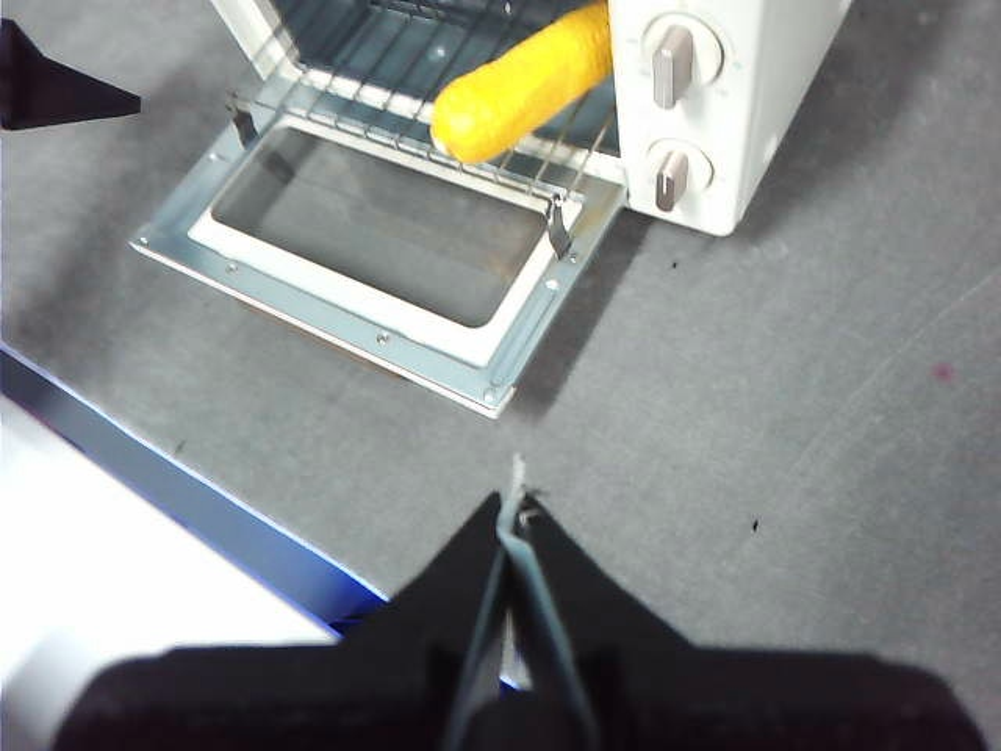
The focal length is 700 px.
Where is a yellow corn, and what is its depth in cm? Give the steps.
Location: (498, 102)
Edge pixels: (508, 52), (548, 119)
Size in pixels = √((548 - 508)² + (119 - 52)²) = 78 px
Actual size ≈ 3.8 cm
Depth = focal length × actual size / size in pixels = 700 × 3.8 / 78 = 34.1 cm
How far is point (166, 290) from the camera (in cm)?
51.8
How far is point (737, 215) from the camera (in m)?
0.394
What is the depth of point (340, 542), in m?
0.412
